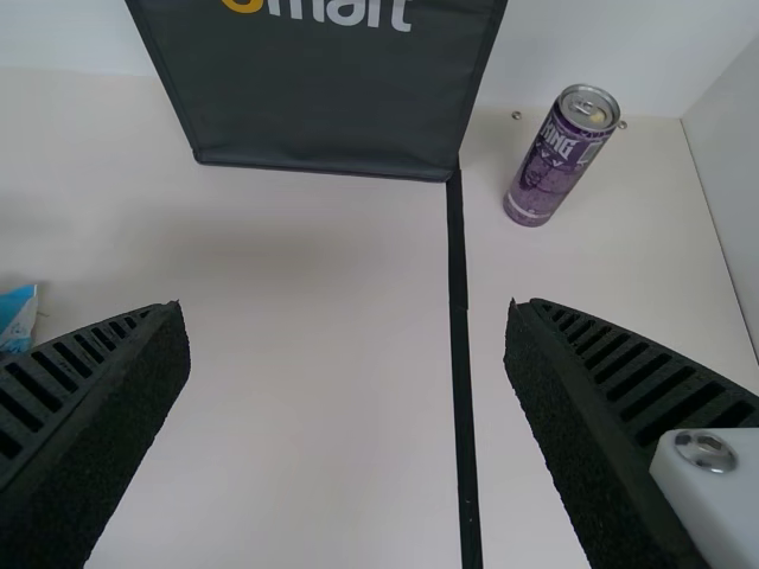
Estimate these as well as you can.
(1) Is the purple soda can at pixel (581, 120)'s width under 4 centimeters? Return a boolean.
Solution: false
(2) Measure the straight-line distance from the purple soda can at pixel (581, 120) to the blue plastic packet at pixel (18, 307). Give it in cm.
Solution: 53.6 centimeters
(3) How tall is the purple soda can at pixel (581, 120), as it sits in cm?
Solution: 14.2 centimeters
